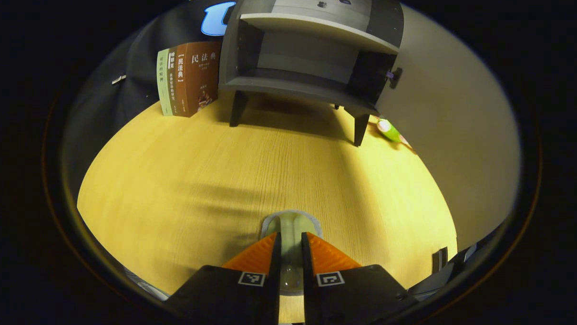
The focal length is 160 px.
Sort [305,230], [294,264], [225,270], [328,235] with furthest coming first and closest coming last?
[328,235] > [305,230] > [294,264] > [225,270]

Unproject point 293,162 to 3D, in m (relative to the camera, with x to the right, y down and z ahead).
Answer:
(0.010, -0.001, 0.298)

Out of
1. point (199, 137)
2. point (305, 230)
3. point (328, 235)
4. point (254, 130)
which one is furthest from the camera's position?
point (254, 130)

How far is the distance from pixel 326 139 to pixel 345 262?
33.9 centimetres

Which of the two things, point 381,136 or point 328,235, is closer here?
point 328,235

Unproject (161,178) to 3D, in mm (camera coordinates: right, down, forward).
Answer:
(-235, 33, 208)

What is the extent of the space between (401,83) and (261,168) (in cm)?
33.1

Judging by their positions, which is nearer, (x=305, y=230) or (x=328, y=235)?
(x=305, y=230)

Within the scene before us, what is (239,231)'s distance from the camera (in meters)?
0.182

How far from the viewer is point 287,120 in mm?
412

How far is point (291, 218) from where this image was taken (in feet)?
0.521

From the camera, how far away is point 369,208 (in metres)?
0.245

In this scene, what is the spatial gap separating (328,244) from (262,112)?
416mm

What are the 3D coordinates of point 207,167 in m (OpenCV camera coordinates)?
(-0.147, 0.011, 0.250)

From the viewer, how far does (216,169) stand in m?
0.250

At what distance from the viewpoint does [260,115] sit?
0.412 meters

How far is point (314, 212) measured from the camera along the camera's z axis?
0.738ft

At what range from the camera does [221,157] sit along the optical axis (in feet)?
0.900

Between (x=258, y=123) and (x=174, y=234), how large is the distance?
1.104ft

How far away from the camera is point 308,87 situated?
0.300 metres

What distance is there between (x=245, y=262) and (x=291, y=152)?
25.8 cm

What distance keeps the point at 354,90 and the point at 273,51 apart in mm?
325

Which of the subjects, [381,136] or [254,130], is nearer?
[254,130]
